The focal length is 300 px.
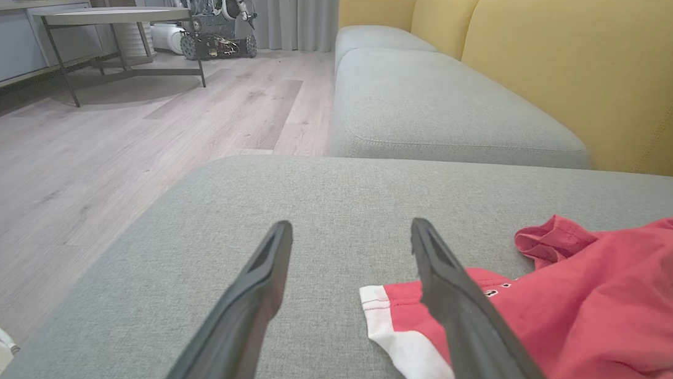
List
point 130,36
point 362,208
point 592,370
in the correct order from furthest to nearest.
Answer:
1. point 130,36
2. point 362,208
3. point 592,370

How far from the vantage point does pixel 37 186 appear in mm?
1041

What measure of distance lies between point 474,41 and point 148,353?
1.57 m

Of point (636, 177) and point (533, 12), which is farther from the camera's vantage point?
point (533, 12)

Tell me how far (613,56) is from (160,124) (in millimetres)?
1730

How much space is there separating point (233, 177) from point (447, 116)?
0.48 m

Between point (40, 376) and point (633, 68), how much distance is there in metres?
0.97

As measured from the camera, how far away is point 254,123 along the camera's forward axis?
1.57m

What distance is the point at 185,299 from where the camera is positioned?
23.9cm

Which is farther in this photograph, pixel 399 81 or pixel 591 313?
pixel 399 81

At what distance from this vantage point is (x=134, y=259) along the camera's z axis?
0.934 ft

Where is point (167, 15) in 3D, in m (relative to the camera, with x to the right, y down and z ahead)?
(-0.983, -1.019, 1.799)

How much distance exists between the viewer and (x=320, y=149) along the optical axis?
133.3 centimetres

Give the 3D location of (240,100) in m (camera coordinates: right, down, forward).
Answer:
(-0.587, -0.548, 1.892)

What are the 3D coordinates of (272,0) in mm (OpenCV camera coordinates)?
(-677, -2017, 3279)

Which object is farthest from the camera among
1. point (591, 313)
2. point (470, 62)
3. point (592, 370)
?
point (470, 62)

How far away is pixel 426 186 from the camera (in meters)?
0.38

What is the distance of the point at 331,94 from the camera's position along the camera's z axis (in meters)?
2.05

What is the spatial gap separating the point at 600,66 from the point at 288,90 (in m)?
1.76

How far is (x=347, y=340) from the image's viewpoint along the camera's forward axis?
20.5 centimetres

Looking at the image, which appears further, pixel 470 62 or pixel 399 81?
pixel 470 62

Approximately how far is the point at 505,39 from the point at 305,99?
118.3 cm

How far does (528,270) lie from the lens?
25.3cm
